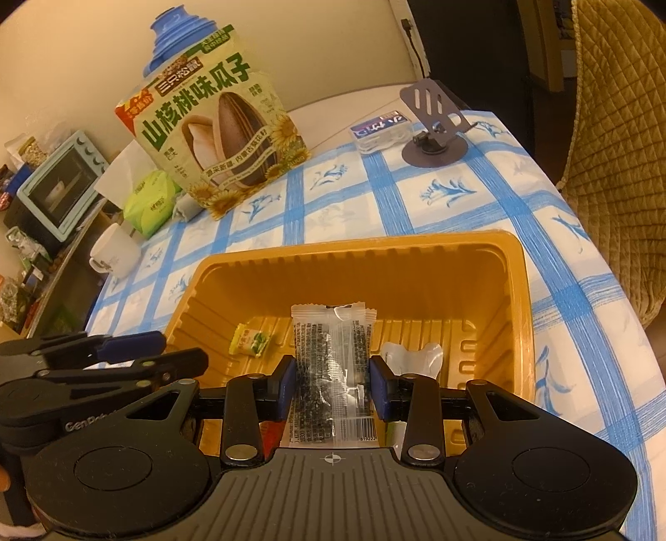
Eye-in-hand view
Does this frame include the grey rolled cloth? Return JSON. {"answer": false}
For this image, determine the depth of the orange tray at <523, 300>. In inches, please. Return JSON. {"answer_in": 5.7}
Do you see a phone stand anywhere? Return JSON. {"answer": true}
